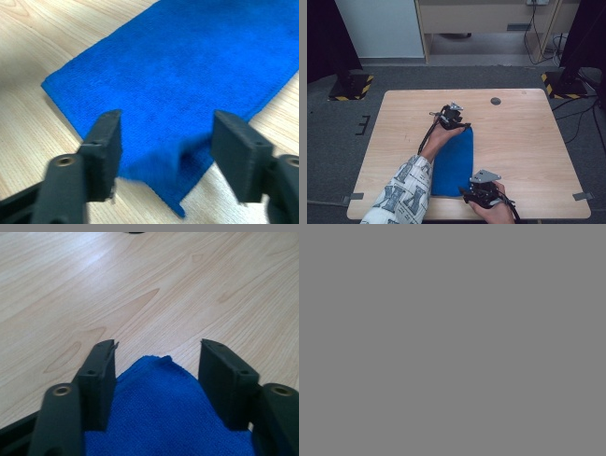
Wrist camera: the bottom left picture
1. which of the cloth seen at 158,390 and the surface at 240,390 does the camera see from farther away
Of the cloth seen at 158,390 and the surface at 240,390, the camera is farther from the cloth seen at 158,390.
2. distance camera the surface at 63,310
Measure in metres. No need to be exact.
The range from the camera to the surface at 63,310 is 0.18 m.
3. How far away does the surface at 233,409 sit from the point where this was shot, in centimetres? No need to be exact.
From the lens, the surface at 233,409 is about 8 cm away.
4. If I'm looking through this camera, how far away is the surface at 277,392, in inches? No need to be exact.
The distance between the lens and the surface at 277,392 is 3 in.
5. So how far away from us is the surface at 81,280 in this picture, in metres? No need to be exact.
The camera sees the surface at 81,280 at a depth of 0.20 m.
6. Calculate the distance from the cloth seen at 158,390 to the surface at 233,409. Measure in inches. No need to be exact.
The real-world distance between the cloth seen at 158,390 and the surface at 233,409 is approximately 3 in.
